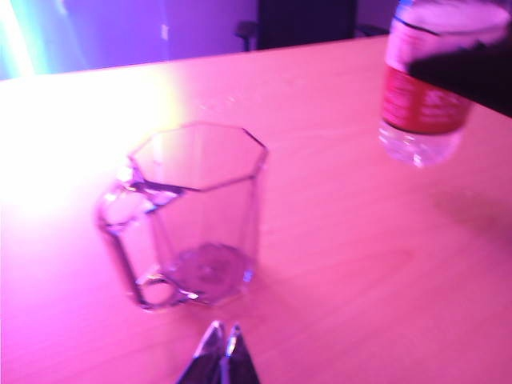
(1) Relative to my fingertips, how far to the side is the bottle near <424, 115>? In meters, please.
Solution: Right: 0.14 m
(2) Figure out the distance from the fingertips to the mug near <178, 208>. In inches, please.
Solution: 4 in
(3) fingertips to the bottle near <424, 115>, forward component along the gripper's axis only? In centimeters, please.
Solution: 23 cm
